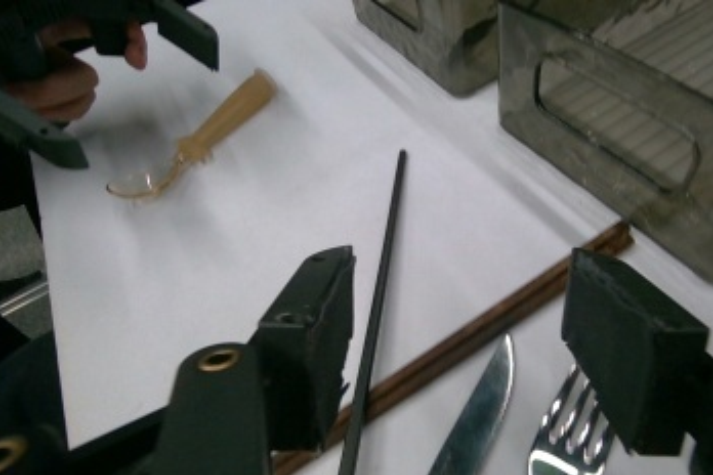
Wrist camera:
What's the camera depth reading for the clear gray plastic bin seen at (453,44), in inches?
10.1 inches.
